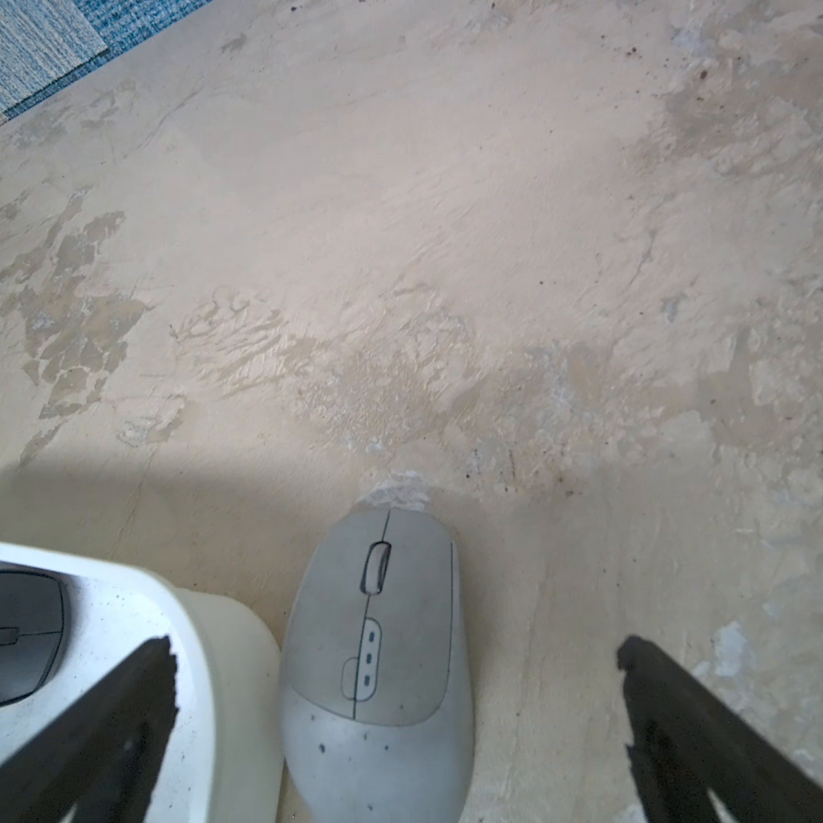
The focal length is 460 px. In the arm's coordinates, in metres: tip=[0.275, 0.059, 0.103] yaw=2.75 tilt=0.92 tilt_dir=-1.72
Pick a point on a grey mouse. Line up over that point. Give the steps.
Grey mouse: at (376, 641)
Going straight down, the gripper lands at: (459, 656)
Offset right in the picture ~ -0.025 m
Offset up in the picture ~ 0.004 m
Picture right, in the arm's axes = (cos(yaw), sin(yaw)) = (cos(2.75), sin(2.75)) = (-0.924, 0.382)
Picture up, in the arm's axes = (-sin(yaw), cos(yaw)) = (-0.382, -0.924)
Move = offset right * picture right + offset up * picture up = -0.025 * (-0.924, 0.382) + 0.004 * (-0.382, -0.924) = (0.022, -0.013) m
Goal = tip + move = (0.275, 0.059) + (0.022, -0.013) = (0.297, 0.046) m
Length of the move = sqrt(0.022**2 + (-0.013)**2) = 0.026 m
Lined up before the move (within 0.02 m)? 0.026 >= 0.02, so no
